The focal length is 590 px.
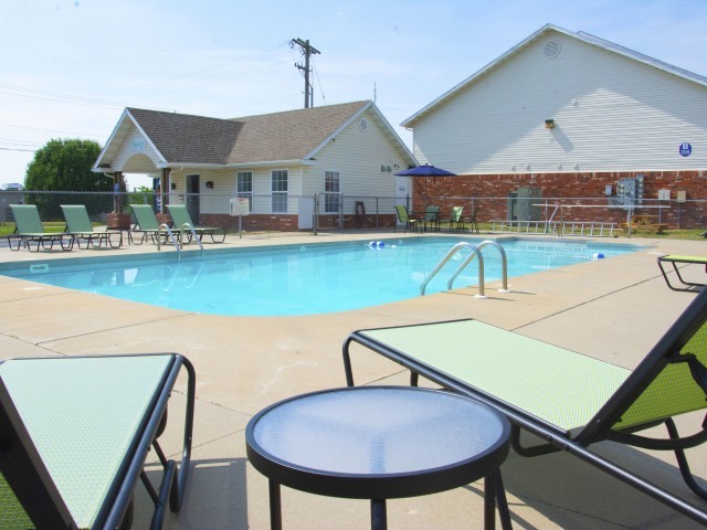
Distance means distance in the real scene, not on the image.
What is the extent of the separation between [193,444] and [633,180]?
22.6 meters

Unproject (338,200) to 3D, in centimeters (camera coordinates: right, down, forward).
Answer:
(-56, -242, 2223)

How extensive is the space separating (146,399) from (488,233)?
19.5 metres

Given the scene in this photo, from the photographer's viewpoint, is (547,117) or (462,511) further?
(547,117)

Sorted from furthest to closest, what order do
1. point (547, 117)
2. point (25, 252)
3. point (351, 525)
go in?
1. point (547, 117)
2. point (25, 252)
3. point (351, 525)

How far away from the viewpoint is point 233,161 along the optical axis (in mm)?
22281

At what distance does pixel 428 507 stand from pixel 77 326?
3829mm

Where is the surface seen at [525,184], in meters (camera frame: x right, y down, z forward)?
(7.11, -3.32, 24.62)

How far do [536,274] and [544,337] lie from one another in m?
4.14

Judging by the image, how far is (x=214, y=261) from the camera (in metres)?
13.6

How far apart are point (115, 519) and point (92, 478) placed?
262 mm

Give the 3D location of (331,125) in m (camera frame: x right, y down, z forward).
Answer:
(-0.79, -5.15, 21.91)

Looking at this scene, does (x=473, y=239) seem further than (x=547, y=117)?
No

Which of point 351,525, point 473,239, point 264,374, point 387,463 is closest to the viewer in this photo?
point 387,463

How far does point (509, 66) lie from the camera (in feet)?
83.6

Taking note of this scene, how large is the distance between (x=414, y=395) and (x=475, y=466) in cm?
55

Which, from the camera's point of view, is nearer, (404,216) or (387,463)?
(387,463)

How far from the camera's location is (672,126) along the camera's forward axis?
850 inches

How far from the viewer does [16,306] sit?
233 inches

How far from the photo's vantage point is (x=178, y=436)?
2.81 meters

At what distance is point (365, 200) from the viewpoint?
23.3 m

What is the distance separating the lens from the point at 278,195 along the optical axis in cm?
2025

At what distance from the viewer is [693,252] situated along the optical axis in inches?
504
